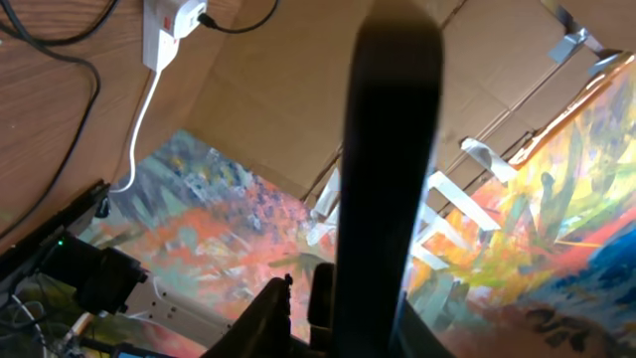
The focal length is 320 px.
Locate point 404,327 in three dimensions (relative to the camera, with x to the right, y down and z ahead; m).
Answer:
(0.017, 0.029, 0.063)

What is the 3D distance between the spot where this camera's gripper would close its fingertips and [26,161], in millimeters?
423

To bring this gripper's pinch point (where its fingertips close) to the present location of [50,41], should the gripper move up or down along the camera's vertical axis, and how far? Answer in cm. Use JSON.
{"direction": "up", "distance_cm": 15.9}

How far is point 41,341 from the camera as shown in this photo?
1158 millimetres

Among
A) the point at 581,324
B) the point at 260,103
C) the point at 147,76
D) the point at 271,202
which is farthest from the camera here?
the point at 581,324

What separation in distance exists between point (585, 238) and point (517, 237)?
231 mm

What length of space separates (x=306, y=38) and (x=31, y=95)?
650mm

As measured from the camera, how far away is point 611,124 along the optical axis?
90.5 centimetres

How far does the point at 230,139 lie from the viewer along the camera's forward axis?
1.00m

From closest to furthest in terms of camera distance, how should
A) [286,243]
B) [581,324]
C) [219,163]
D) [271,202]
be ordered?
[219,163] → [271,202] → [286,243] → [581,324]

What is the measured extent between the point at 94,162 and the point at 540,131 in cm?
109.5

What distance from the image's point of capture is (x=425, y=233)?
3.799 ft

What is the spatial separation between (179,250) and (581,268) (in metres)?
1.55

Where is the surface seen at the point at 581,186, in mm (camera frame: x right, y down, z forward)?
(835, 21, 1015)

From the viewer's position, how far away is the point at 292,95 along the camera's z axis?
3.011 feet

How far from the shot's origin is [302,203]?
1123mm

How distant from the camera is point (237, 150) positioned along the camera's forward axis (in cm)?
102.1

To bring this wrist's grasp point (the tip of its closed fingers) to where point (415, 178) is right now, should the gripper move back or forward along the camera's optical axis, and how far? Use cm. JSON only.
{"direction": "back", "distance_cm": 4.9}

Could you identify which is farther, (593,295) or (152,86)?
(593,295)

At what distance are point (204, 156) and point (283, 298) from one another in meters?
1.03

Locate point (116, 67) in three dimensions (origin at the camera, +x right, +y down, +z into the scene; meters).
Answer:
(-0.265, -0.148, 0.420)

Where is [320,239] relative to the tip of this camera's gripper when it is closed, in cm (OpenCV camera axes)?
(0.7, 18.7, 111.2)

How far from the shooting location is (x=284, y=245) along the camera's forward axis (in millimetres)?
1236

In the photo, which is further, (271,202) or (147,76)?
(271,202)

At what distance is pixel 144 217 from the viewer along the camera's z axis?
1.21 m

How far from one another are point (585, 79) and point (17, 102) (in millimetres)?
1151

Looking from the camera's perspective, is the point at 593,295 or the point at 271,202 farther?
the point at 593,295
